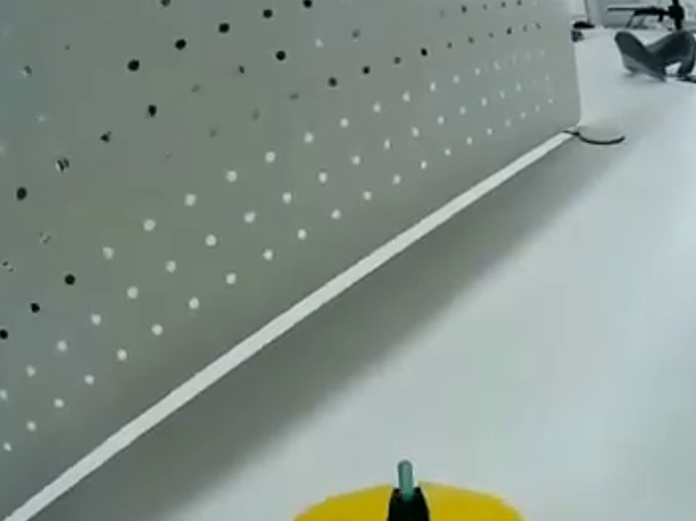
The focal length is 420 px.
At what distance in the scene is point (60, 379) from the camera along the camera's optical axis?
0.610ft

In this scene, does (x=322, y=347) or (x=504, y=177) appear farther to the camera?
(x=504, y=177)

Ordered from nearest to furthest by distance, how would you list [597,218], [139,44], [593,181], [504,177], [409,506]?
[409,506]
[139,44]
[597,218]
[593,181]
[504,177]

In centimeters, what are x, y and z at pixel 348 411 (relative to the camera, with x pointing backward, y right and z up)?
(-19.1, -0.1, -7.1)

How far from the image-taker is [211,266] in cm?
22.5

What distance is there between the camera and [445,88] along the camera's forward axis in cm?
28.0

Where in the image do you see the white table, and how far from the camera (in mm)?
(687, 339), 149 mm

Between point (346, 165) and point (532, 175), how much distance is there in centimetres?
18.1

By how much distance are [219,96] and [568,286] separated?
21.5cm

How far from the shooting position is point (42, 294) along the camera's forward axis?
6.80 inches

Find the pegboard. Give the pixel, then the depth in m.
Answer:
[191,102], 0.193 m

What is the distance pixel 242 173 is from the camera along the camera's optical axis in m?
0.221

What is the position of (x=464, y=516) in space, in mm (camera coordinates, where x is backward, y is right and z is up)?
(-76, 24, -55)

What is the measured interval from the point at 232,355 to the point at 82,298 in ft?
0.332

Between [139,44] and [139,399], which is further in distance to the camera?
[139,399]

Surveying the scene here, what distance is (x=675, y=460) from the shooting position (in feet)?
0.355

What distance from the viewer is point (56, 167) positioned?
0.534 ft

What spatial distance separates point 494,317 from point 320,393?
100 millimetres

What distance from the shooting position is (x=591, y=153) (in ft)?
1.129
